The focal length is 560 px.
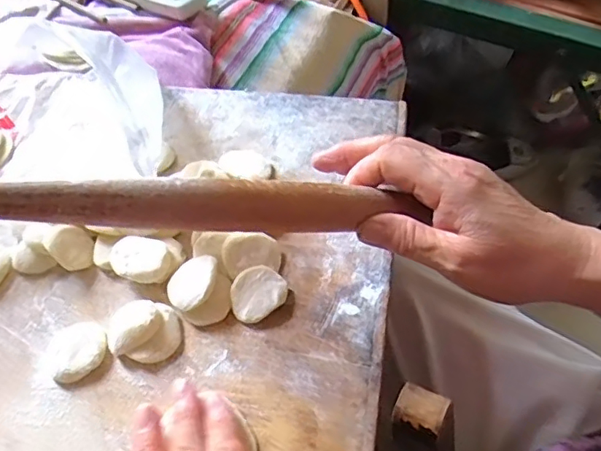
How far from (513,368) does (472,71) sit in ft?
2.697

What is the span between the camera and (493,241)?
28.5 centimetres

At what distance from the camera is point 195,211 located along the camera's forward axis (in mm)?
258

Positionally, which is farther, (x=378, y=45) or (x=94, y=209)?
(x=378, y=45)

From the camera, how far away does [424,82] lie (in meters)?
1.128

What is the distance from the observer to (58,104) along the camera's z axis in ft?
1.492

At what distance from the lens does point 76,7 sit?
1.910 feet

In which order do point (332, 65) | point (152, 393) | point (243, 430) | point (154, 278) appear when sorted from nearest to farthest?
point (243, 430) < point (152, 393) < point (154, 278) < point (332, 65)

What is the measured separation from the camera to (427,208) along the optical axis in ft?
1.027

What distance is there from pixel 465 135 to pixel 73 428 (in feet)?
2.936

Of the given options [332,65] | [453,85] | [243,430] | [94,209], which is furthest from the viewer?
[453,85]

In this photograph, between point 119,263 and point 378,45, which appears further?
point 378,45

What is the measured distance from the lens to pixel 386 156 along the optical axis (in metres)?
0.313

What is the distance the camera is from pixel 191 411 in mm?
288

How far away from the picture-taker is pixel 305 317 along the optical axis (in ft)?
1.084

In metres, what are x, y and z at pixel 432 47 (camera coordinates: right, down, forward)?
(0.252, -0.338, 1.062)

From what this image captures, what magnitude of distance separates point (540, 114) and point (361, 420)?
2.894ft

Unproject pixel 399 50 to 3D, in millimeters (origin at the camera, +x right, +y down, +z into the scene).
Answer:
(125, -220, 702)

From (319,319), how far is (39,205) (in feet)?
0.556

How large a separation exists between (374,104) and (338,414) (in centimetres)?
24.0

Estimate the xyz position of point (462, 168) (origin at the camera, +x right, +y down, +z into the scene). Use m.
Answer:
(0.088, -0.031, 0.302)

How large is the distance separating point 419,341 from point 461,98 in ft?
2.717

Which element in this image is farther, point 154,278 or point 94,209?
point 154,278
